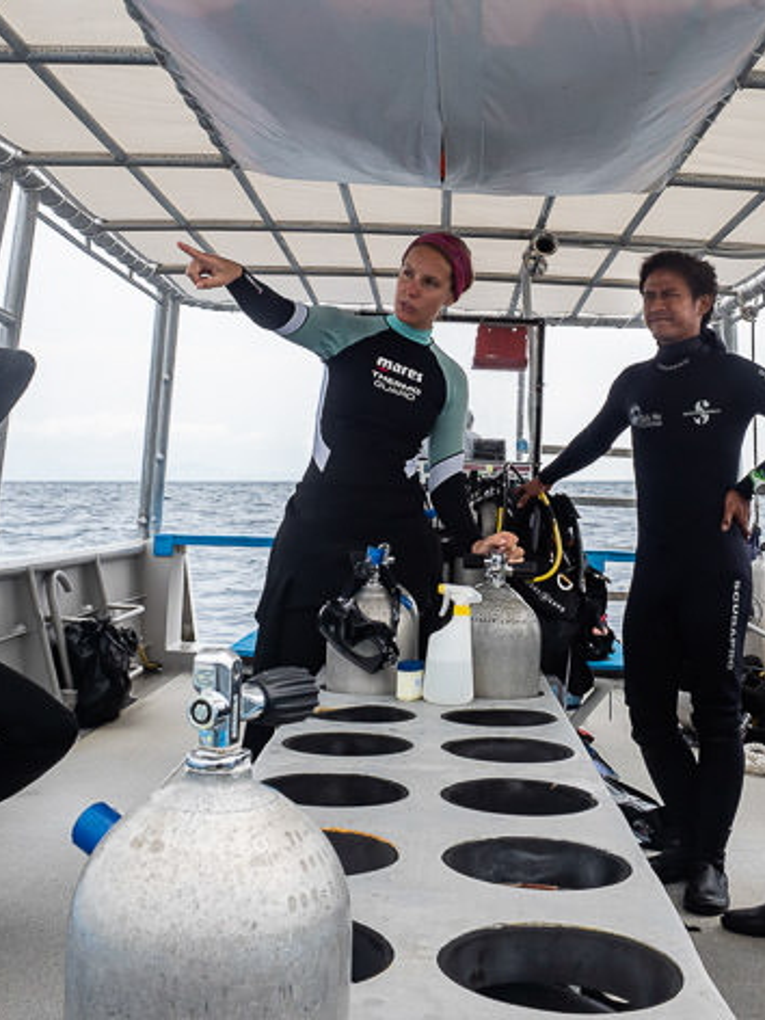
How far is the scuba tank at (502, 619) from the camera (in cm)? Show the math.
Edges: (498, 554), (501, 700)
True size ≈ 28.8 cm
Size in pixels = √((501 − 498)² + (700 − 554)²) = 146 px
Focal length ≈ 980 px
Depth = focal length × true size ÷ size in pixels = 980 × 28.8 ÷ 146 = 193.3 cm
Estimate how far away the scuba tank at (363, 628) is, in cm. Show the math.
Edges: (369, 546), (368, 696)
True size ≈ 28.5 cm
Size in pixels = √((369 − 368)² + (696 − 546)²) = 150 px
Depth = focal length × true size ÷ size in pixels = 980 × 28.5 ÷ 150 = 186.2 cm
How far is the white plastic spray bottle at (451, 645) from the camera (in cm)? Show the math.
Edges: (454, 584), (447, 706)
True size ≈ 23.2 cm
Size in pixels = √((454 − 447)² + (706 − 584)²) = 122 px
Depth = focal length × true size ÷ size in pixels = 980 × 23.2 ÷ 122 = 186.4 cm
